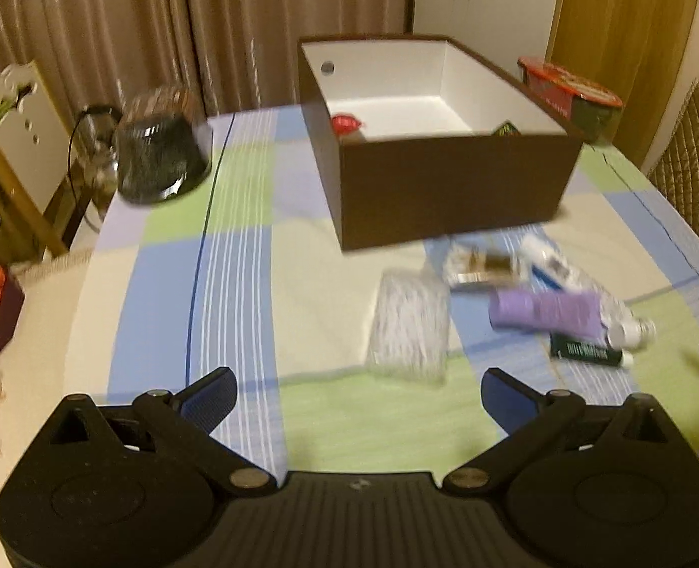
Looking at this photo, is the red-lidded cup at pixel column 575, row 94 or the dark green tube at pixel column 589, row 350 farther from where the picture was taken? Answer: The red-lidded cup.
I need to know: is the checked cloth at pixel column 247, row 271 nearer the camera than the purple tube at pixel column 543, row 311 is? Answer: No.
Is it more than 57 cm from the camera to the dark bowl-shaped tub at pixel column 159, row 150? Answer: No.
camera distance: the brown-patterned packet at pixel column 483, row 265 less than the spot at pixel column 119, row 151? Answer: Yes.
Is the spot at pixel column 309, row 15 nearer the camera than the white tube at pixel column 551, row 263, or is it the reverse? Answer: The white tube at pixel column 551, row 263.
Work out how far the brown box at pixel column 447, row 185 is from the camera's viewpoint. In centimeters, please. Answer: 29.8 cm.
